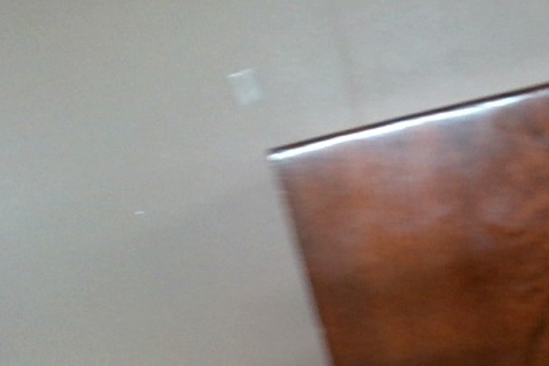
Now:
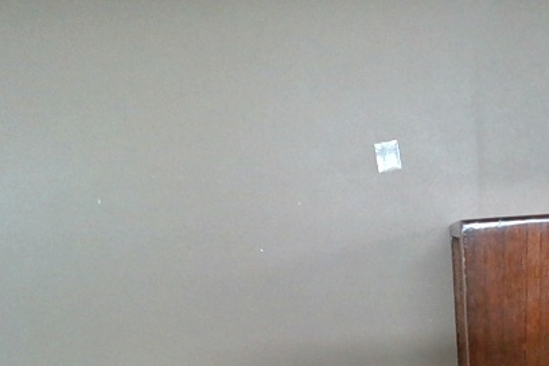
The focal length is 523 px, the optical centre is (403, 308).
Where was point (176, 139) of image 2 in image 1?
[18, 105]
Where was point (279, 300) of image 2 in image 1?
[170, 262]
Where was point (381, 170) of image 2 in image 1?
[243, 104]
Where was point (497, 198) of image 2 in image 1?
[374, 114]
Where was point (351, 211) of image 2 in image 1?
[223, 155]
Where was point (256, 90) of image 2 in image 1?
[89, 35]
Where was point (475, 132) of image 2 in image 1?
[337, 43]
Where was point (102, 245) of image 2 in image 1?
out of view
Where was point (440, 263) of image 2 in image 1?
hidden
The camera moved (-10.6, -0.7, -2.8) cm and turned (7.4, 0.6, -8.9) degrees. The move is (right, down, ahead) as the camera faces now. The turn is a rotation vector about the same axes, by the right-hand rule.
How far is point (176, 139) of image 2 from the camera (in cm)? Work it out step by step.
Match in image 1: (18, 105)
Lens distortion: small
Without the rotation = (18, 105) rotated by (-7.4, -0.6, 8.9) degrees = (57, 124)
Shift in x = 57 − 176 = -119 px
Pixels from centre = 57 − 403 = -346 px
Depth = (focal length × move right − pixels from centre × move ahead) ÷ shift = (523 × (-10.6) − (-346) × (-2.8)) ÷ (-119) = (-5543.8 − 968.8) ÷ (-119) = -6512.6 ÷ (-119) = 54.7 cm
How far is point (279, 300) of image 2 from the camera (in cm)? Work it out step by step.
Match in image 1: (170, 262)
Lens distortion: small
Without the rotation = (170, 262) rotated by (-7.4, -0.6, 8.9) degrees = (170, 294)
Shift in x = 170 − 279 = -109 px
Pixels from centre = 170 − 403 = -233 px
Depth = (focal length × move right − pixels from centre × move ahead) ÷ shift = (523 × (-10.6) − (-233) × (-2.8)) ÷ (-109) = (-5543.8 − 652.4) ÷ (-109) = -6196.2 ÷ (-109) = 56.8 cm
